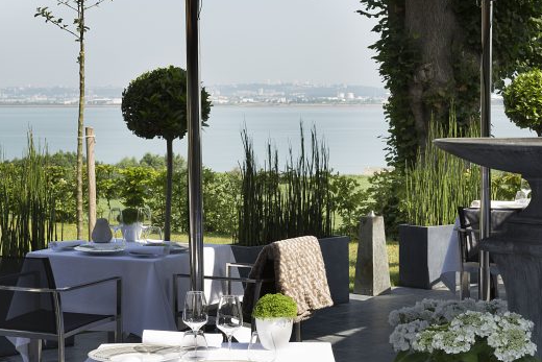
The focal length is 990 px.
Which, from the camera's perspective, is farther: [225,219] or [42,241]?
[225,219]

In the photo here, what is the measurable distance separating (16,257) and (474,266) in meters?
3.82

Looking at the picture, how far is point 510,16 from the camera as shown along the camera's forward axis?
44.8 feet

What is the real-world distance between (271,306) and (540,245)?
1.37 m

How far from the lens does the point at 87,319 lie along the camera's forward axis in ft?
18.7

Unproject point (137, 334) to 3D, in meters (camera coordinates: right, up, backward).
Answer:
(-0.79, -0.90, -5.91)

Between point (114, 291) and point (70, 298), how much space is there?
30 cm

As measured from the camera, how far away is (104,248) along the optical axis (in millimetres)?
6156

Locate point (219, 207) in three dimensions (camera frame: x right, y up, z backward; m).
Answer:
(-0.80, -0.40, -15.57)

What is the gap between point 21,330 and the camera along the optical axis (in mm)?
5495

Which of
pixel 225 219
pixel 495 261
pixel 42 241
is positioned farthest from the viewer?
pixel 225 219

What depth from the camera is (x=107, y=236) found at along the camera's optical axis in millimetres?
6412

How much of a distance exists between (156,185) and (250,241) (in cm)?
750

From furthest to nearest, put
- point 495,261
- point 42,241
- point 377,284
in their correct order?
point 377,284 > point 42,241 > point 495,261

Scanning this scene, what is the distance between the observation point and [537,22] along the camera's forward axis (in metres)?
13.9

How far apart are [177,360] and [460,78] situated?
10.8m

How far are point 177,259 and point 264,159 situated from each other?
7.38ft

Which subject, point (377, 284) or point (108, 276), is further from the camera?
point (377, 284)

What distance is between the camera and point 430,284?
31.2 ft

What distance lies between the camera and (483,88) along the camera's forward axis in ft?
22.8

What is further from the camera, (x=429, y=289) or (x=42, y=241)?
(x=429, y=289)

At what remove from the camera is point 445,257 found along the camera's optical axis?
9.21 metres

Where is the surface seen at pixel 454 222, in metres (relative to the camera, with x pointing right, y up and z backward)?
(1.71, -0.39, -9.20)
